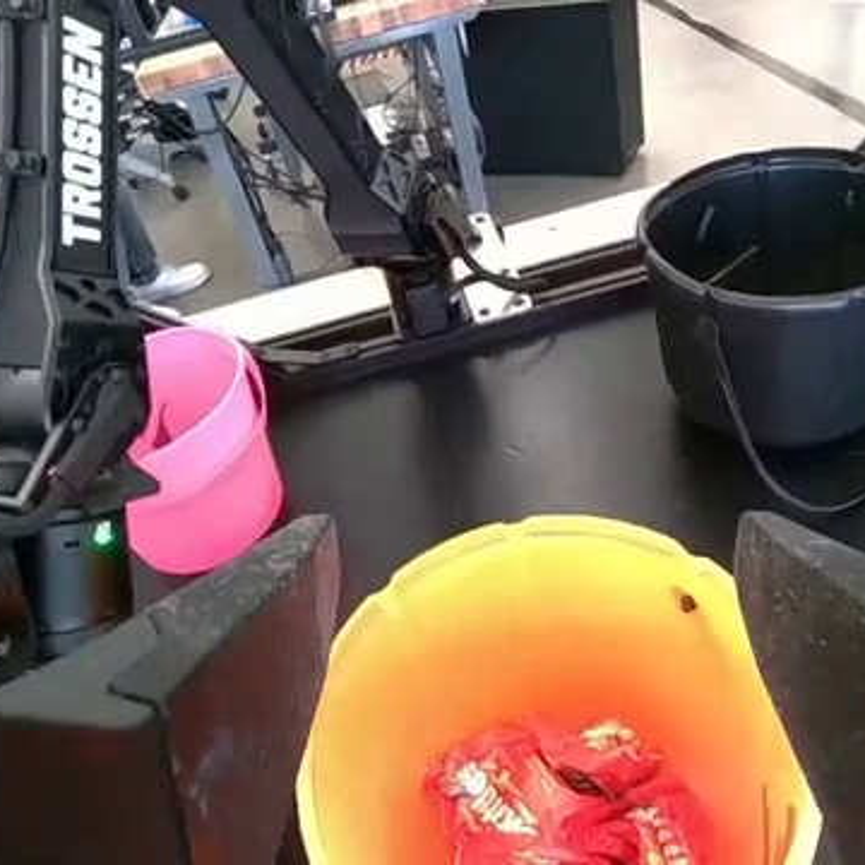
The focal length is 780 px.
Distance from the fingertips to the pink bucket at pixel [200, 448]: 39 cm.
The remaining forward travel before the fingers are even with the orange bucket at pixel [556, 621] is 20 cm.
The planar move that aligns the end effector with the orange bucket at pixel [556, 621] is 3 cm to the right and 15 cm down.
